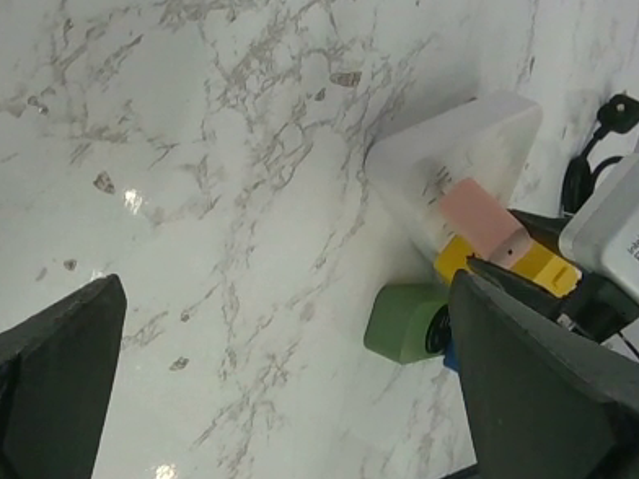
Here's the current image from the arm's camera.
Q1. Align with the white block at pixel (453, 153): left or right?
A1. right

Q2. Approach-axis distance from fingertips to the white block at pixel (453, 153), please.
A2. 177 mm

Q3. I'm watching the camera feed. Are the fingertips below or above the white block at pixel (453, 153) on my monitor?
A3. below

